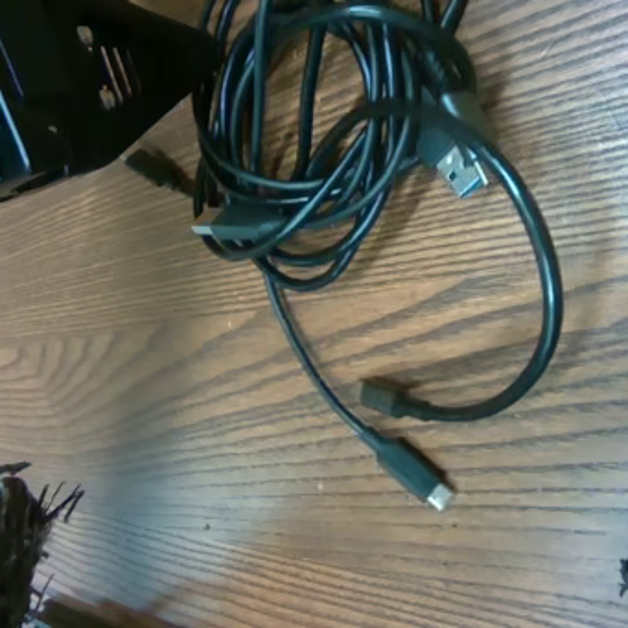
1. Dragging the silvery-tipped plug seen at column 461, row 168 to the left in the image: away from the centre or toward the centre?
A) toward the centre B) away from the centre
A
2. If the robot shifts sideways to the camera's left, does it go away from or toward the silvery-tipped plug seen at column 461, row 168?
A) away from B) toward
A
